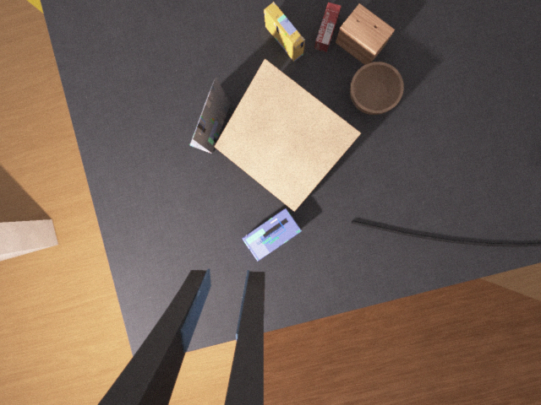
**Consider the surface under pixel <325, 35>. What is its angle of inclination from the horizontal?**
0 deg

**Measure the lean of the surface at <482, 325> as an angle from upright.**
0 deg

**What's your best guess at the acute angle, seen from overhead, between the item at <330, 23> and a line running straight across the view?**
72 deg

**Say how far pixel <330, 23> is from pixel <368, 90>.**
0.118 m

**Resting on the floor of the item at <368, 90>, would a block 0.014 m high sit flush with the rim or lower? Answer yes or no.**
Yes

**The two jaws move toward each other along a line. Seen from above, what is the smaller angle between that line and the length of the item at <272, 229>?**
36 deg

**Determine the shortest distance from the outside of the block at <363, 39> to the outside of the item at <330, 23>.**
0.009 m

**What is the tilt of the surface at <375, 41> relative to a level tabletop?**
0 deg

